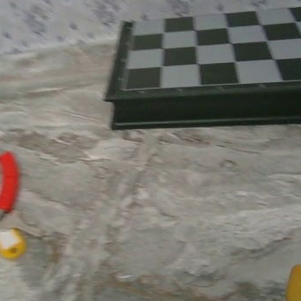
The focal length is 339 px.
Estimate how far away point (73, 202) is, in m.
0.321
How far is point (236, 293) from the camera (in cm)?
24.1
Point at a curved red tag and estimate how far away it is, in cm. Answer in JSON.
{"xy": [8, 181], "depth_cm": 34.1}
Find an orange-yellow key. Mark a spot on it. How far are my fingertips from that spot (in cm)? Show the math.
Where the fingertips would meet: pixel (120, 284), depth ≈ 9.3 cm
Orange-yellow key: pixel (9, 244), depth ≈ 29.5 cm
Ahead = object depth − fingertip depth = 29.5 − 9.3 = 20.2 cm
Right of the fingertips ≈ -9.5 cm
Down from the fingertips ≈ 4.1 cm
Total distance = √(ahead² + right² + down²) = √(20.2² + (-9.5)² + 4.1²) = 22.7 cm
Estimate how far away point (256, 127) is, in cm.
35.1
